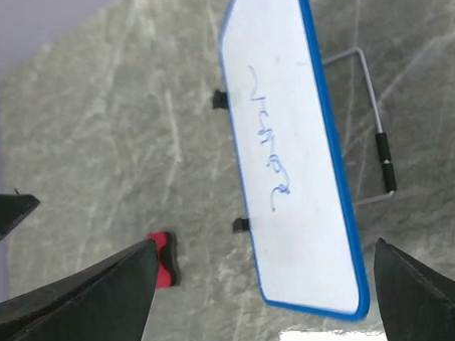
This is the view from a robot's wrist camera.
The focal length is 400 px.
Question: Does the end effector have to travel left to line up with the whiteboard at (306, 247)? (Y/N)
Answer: N

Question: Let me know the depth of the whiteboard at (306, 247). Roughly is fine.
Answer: Roughly 29 cm

